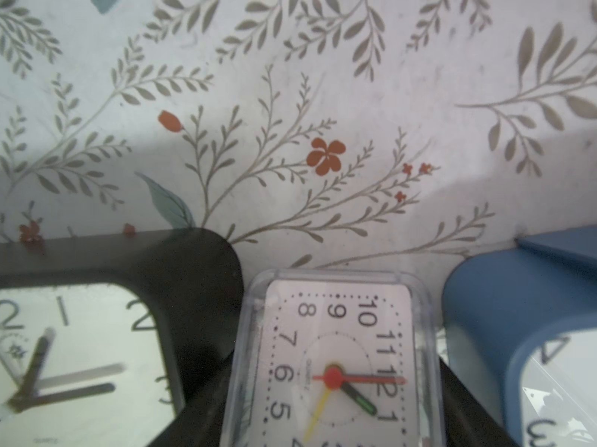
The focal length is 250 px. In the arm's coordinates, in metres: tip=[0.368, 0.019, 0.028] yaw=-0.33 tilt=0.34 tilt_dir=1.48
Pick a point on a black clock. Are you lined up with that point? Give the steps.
Black clock: pixel (76, 348)
Going straight down, the gripper lands at: (338, 337)
Error right in the image: about -0.088 m
Error up in the image: about 0.010 m, ignoring height (the point only appears below the landing spot because of the viewpoint)
Image right, in the arm's axes = (cos(yaw), sin(yaw)) = (cos(-0.33), sin(-0.33)) = (0.946, -0.324)
Image up, in the arm's axes = (-sin(yaw), cos(yaw)) = (0.324, 0.946)
Move = error right * image right + error up * image up = -0.088 * (0.946, -0.324) + 0.010 * (0.324, 0.946) = (-0.080, 0.038) m
Goal = tip + move = (0.368, 0.019) + (-0.080, 0.038) = (0.288, 0.057) m
Distance to move = sqrt((-0.080)^2 + 0.038^2) = 0.089 m
Lined up (within 0.02 m)? 0.089 >= 0.02, so no
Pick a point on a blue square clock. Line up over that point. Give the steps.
Blue square clock: pixel (561, 317)
Going straight down, the gripper lands at: (338, 337)
Error right in the image: about 0.059 m
Error up in the image: about 0.033 m
Image right, in the arm's axes = (cos(yaw), sin(yaw)) = (cos(-0.33), sin(-0.33)) = (0.946, -0.324)
Image up, in the arm's axes = (-sin(yaw), cos(yaw)) = (0.324, 0.946)
Move = error right * image right + error up * image up = 0.059 * (0.946, -0.324) + 0.033 * (0.324, 0.946) = (0.067, 0.012) m
Goal = tip + move = (0.368, 0.019) + (0.067, 0.012) = (0.435, 0.031) m
Distance to move = sqrt(0.067^2 + 0.012^2) = 0.068 m
Lined up before the move (within 0.02 m)? 0.068 >= 0.02, so no
